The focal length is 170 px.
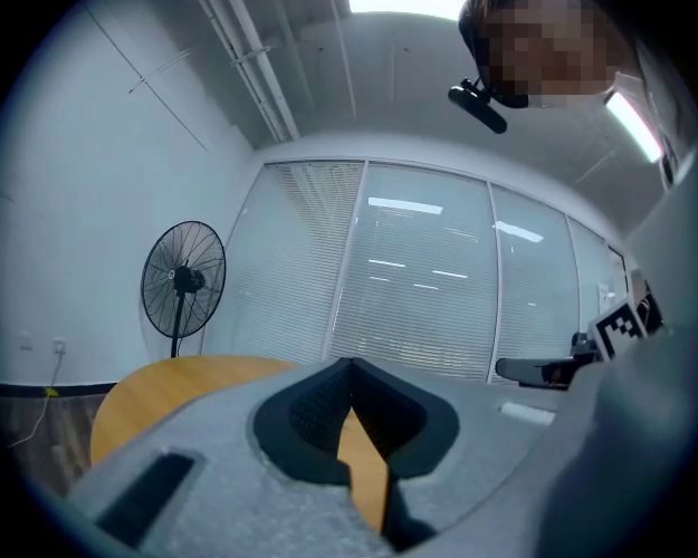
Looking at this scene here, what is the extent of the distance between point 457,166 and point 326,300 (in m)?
1.668

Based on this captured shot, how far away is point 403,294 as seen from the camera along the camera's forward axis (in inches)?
41.70

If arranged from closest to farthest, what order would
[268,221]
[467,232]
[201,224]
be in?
[201,224] < [467,232] < [268,221]

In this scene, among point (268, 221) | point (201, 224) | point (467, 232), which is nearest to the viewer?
point (201, 224)

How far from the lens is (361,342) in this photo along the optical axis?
102.7cm

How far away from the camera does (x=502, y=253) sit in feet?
3.307

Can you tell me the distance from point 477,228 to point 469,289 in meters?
0.503

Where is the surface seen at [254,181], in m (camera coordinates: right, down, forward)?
(-0.985, -1.009, 1.455)

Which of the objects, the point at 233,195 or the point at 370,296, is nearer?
the point at 370,296

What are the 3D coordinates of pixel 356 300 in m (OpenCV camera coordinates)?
(0.051, 0.142, 1.089)

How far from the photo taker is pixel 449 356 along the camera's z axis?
0.928 m

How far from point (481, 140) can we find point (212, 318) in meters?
3.338

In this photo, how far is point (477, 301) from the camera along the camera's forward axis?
0.978 m

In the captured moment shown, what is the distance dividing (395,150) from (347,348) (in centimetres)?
177.3

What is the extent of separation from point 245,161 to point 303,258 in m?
1.475

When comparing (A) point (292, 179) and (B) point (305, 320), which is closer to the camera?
(B) point (305, 320)

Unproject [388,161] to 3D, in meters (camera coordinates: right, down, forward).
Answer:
(0.351, -1.054, 1.297)

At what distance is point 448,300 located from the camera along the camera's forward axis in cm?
101.0

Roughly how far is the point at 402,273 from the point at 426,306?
261mm

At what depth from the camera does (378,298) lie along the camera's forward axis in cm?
107.5

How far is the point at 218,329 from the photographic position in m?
1.158

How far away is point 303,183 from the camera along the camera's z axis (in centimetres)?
137.1

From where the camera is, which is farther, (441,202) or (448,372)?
(441,202)
